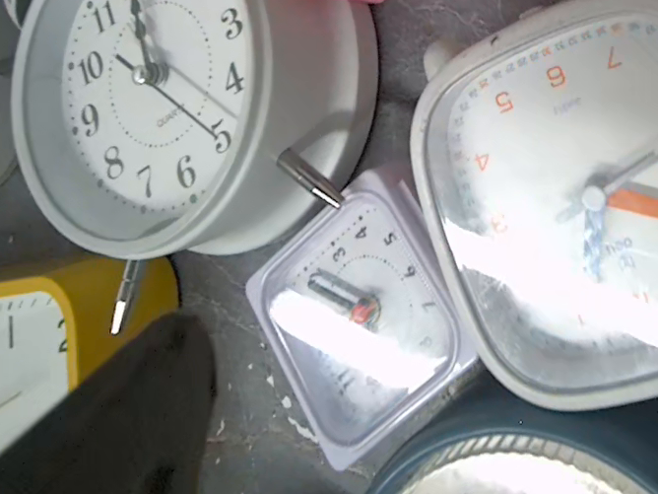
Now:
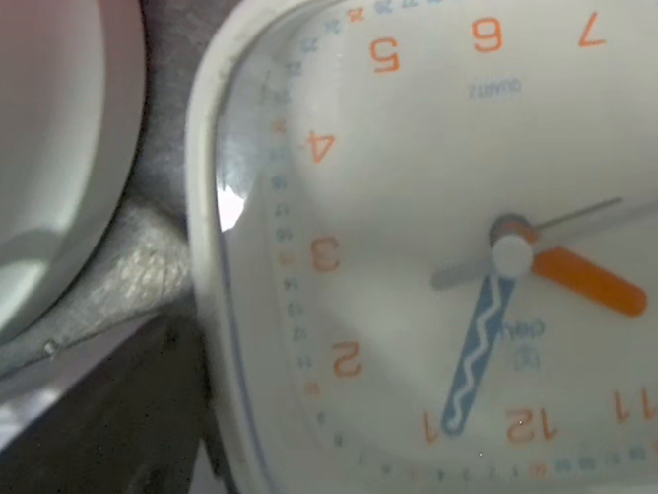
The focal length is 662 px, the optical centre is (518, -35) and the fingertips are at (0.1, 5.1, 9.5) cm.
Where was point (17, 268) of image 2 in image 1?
[335, 134]
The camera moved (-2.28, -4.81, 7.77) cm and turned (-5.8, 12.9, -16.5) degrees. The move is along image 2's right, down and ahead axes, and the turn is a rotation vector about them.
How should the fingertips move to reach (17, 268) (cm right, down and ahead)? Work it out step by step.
In image 1: (335, 134)
Lens distortion: small
With the camera's turn undone = (335, 134) rotated by (5.8, -12.9, 16.5) degrees = (132, -8)
Shift in y = -8 - 268 = -276 px
Pixels from centre = -8 - (-35) = 27 px
Depth = (focal length * move down - pixels from centre * move ahead) / shift = (662 * (-4.81) - 27 * 7.77) / (-276) = (-3184.22 - 209.79) / (-276) = -3394.01 / (-276) = 12.3 cm
Right of the camera: about -9.3 cm
Down from the camera: about 5.3 cm
Offset = (right, down, depth) - fingertips = (-9.3, 5.3, 12.3) - (0.1, 5.1, 9.5) = (-9.4, 0.2, 2.8) cm
Between the fingers? no
